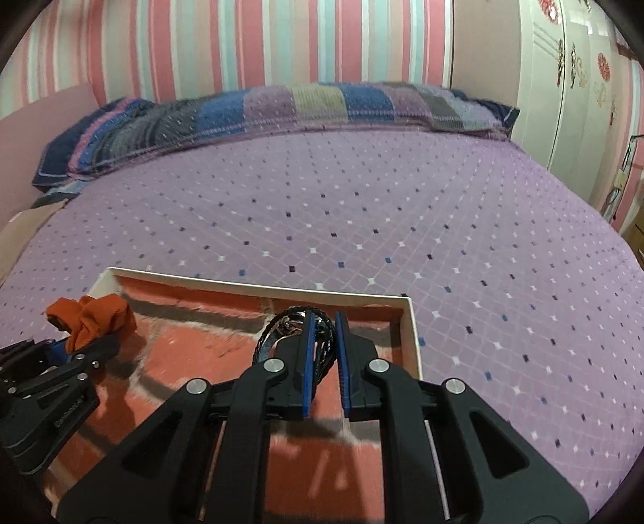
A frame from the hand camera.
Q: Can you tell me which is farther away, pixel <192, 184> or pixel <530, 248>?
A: Pixel <192, 184>
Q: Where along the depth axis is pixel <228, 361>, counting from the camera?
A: Around 18.1 cm
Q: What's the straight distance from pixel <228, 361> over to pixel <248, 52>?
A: Around 144.1 cm
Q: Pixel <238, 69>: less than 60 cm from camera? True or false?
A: False
